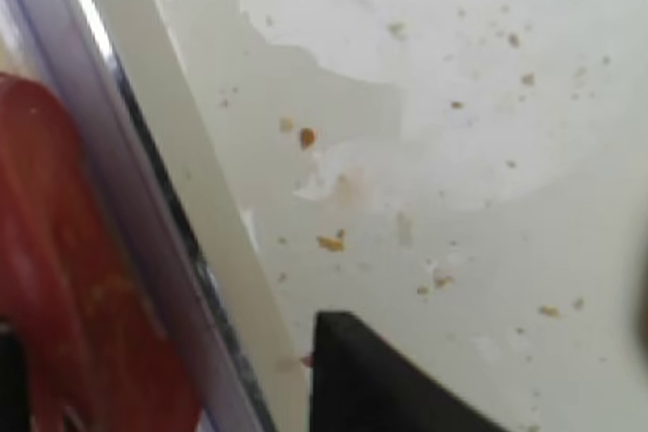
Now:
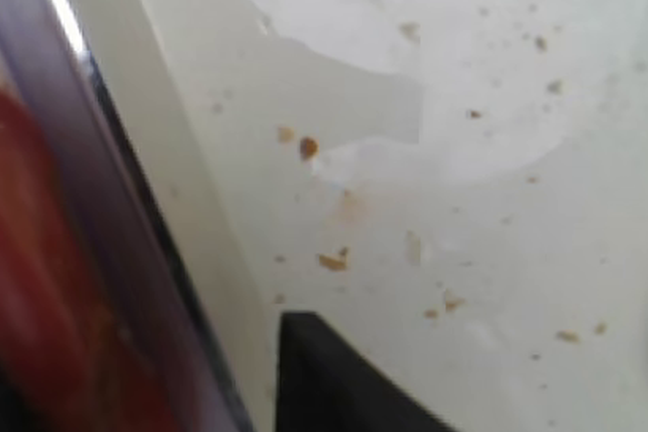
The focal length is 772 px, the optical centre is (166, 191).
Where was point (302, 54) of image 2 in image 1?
[300, 53]
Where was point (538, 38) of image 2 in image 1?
[511, 36]
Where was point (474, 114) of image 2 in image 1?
[456, 105]
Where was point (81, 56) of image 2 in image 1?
[106, 53]
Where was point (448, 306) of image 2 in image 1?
[437, 283]
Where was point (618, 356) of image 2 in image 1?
[597, 329]
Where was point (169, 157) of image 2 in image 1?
[182, 147]
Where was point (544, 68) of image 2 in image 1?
[518, 62]
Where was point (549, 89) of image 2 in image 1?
[523, 81]
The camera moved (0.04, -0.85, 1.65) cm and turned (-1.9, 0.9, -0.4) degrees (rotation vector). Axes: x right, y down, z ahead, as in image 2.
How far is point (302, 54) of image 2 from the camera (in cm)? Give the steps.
Match in image 1: (300, 53)
Lens distortion: small
Without the rotation = (300, 53) rotated by (1.9, -0.9, 0.4) degrees = (289, 28)
Parallax in y = 28 - 54 = -26 px
Pixels from centre = 28 - 191 = -163 px
Depth = (focal length · move down - pixels from centre · move ahead) / parallax = (772 · (-0.85) - (-163) · 1.65) / (-26) = (-656.2 - (-268.95)) / (-26) = -387.25 / (-26) = 14.9 cm
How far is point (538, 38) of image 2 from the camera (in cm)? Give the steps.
Match in image 1: (511, 36)
Lens distortion: small
Without the rotation = (511, 36) rotated by (1.9, -0.9, 0.4) degrees = (500, 13)
Parallax in x = 500 - 538 = -38 px
Pixels from centre = 500 - 166 = 334 px
Depth = (focal length · move right - pixels from centre · move ahead) / parallax = (772 · 0.04 - 334 · 1.65) / (-38) = (30.88 - 551.1) / (-38) = -520.22 / (-38) = 13.7 cm
